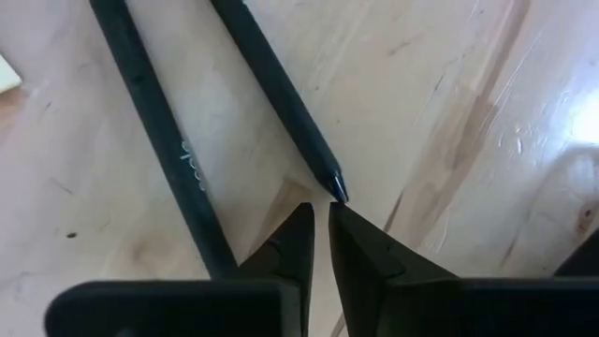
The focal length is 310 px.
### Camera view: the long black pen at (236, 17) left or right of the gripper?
Left

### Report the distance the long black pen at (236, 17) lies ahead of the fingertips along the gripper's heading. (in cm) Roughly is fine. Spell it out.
Two centimetres

